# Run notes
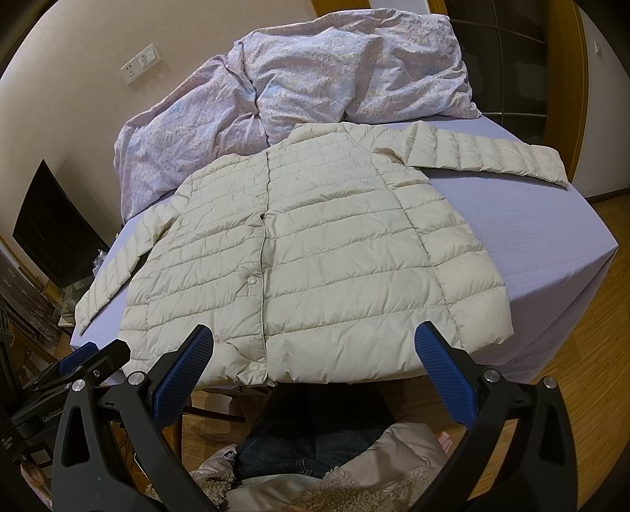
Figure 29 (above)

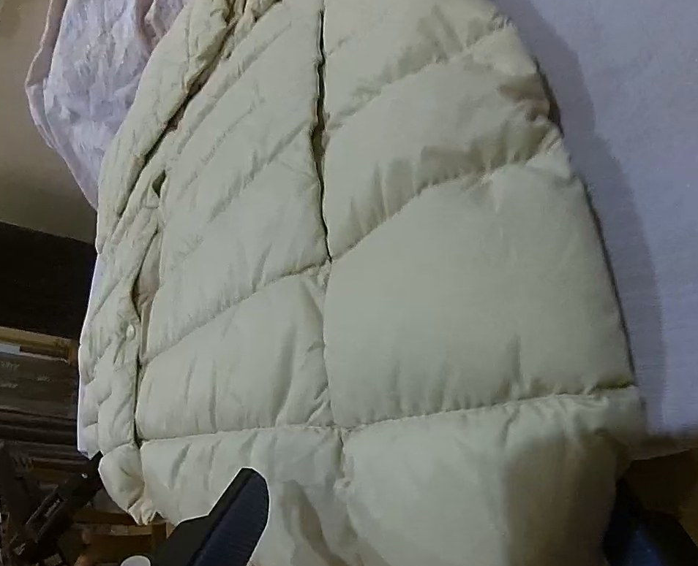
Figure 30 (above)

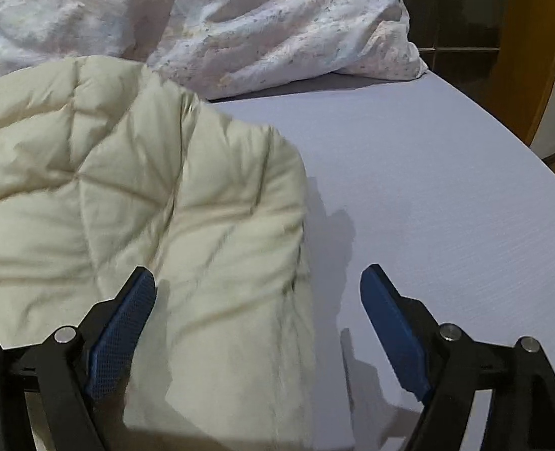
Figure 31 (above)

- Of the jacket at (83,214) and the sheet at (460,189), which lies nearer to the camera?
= jacket
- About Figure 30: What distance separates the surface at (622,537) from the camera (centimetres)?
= 6.8
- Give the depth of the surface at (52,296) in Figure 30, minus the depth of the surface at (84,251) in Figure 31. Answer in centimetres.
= 130.7
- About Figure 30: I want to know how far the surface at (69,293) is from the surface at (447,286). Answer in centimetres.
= 170.3
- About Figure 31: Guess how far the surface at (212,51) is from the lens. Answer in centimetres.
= 26.6
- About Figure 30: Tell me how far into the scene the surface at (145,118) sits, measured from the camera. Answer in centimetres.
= 37.6
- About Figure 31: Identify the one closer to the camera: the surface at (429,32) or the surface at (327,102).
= surface at (327,102)
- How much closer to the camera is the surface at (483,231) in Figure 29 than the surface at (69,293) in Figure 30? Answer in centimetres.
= 116.8
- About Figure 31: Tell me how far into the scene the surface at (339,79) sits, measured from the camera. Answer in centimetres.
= 33.9
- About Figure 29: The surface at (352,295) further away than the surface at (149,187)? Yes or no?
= no
